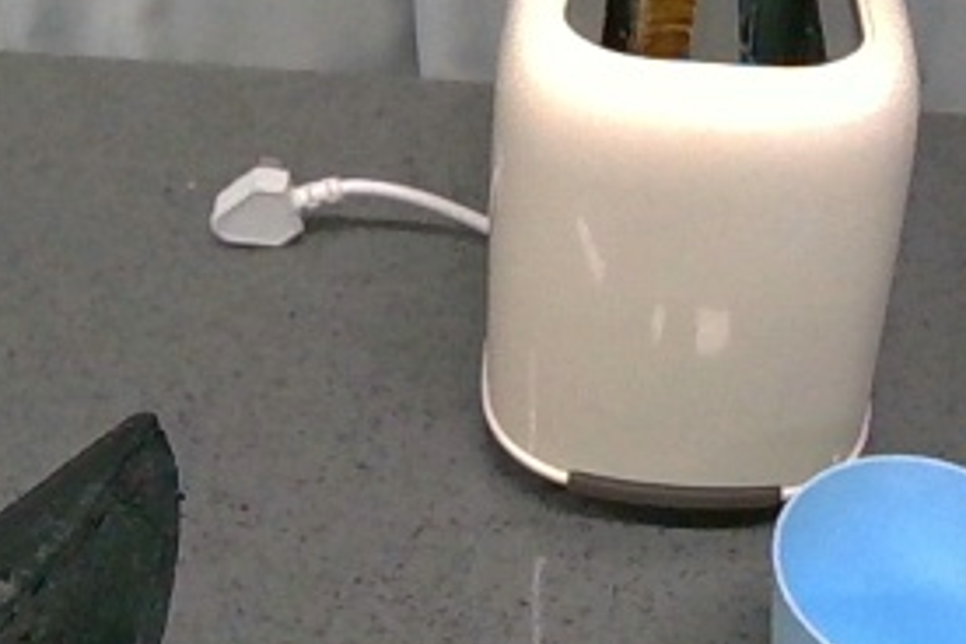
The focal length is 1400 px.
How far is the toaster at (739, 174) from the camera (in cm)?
41.6
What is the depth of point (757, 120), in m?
0.392
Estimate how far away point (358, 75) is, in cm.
73.1
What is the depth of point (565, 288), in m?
0.427
